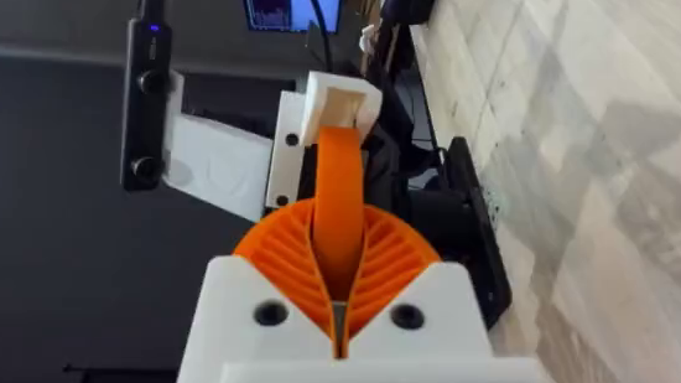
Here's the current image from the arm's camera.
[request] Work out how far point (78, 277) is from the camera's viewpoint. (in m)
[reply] ~2.45 m.
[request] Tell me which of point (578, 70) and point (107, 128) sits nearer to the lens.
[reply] Point (578, 70).
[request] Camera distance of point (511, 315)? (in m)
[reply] ~0.37 m.
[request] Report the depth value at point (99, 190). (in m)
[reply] ~2.78 m.
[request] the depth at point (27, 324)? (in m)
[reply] ~2.27 m.
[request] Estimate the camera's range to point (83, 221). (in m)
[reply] ~2.65 m.
